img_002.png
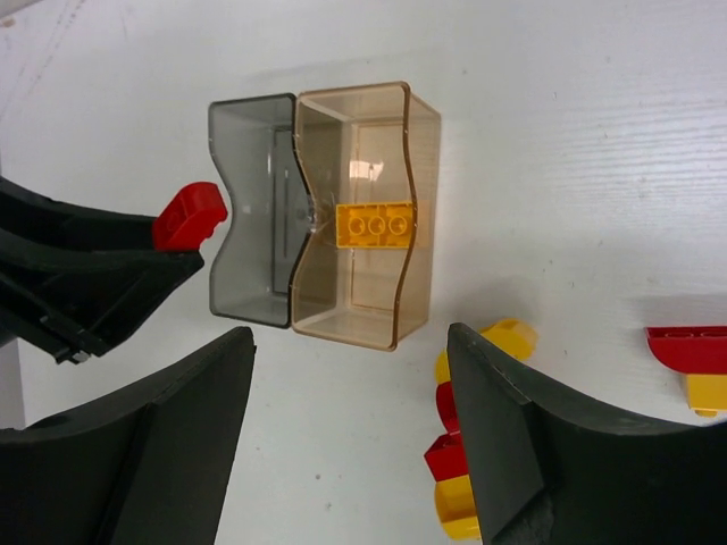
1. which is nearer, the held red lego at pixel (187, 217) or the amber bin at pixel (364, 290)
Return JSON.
{"estimate": "held red lego"}
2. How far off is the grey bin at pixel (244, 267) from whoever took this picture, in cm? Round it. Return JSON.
{"estimate_cm": 37}
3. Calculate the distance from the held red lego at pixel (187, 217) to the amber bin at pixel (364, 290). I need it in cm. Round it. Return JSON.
{"estimate_cm": 14}
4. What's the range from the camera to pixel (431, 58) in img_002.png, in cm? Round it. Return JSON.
{"estimate_cm": 31}
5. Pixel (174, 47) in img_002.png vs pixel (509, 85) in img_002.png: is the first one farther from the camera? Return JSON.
{"estimate": true}
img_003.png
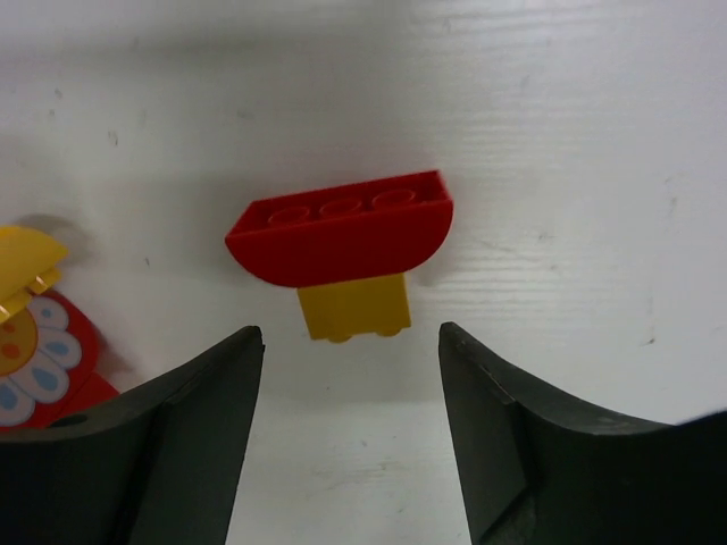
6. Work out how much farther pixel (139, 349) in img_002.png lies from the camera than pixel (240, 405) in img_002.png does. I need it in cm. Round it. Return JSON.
{"estimate_cm": 37}
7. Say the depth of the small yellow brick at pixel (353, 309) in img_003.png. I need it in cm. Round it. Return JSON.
{"estimate_cm": 13}
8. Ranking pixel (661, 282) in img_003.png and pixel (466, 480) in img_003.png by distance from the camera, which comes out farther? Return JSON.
{"estimate": "pixel (661, 282) in img_003.png"}
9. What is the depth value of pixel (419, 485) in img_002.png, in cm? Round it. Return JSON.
{"estimate_cm": 35}
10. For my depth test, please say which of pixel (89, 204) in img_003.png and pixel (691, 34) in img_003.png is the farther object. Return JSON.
{"estimate": "pixel (89, 204) in img_003.png"}
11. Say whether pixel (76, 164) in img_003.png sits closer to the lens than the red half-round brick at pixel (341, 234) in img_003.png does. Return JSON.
{"estimate": false}
